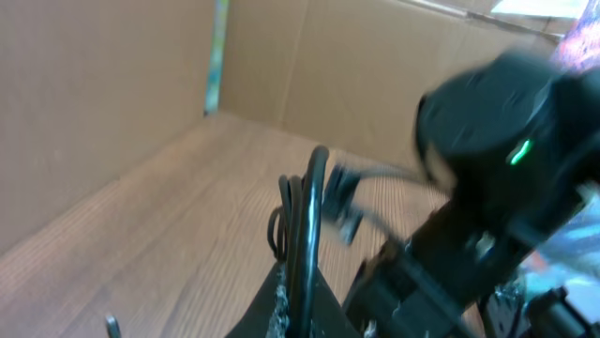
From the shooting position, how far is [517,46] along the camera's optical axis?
28.49 inches

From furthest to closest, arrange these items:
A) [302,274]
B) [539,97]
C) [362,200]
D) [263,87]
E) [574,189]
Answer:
[263,87]
[362,200]
[574,189]
[539,97]
[302,274]

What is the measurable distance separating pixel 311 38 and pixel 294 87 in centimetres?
14.5

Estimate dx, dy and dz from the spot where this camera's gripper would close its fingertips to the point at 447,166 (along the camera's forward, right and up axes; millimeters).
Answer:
(65, 78, 35)

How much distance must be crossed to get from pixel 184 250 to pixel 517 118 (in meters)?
0.500

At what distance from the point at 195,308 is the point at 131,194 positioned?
279 mm

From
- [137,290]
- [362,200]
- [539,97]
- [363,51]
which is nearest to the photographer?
[539,97]

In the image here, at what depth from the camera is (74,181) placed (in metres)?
0.518

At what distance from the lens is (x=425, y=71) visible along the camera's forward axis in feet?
2.606

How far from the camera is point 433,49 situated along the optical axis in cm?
76.5

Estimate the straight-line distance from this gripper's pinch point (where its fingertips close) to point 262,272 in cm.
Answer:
44.2

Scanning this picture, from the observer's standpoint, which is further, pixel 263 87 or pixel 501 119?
pixel 263 87

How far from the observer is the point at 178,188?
634 mm

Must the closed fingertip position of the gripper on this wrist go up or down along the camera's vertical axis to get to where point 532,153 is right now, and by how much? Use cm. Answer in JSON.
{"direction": "up", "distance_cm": 4.1}

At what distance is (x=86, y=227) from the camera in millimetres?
500

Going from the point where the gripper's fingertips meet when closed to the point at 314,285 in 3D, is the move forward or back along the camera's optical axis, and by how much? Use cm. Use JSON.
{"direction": "back", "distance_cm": 2.1}

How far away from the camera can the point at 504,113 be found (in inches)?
5.59

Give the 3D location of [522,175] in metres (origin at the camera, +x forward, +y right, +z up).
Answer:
(0.153, 0.112, -0.003)

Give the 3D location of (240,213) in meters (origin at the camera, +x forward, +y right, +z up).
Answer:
(0.614, -0.122, -0.089)

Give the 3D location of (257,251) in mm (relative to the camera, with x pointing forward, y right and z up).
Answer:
(544, -78, -146)

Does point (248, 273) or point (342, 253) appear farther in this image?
point (342, 253)

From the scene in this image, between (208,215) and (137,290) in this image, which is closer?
(137,290)

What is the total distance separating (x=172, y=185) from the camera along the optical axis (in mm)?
638

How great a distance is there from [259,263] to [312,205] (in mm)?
470

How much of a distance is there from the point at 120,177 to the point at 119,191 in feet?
0.149

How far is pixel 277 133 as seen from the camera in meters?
0.943

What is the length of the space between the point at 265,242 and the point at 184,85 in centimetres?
45.9
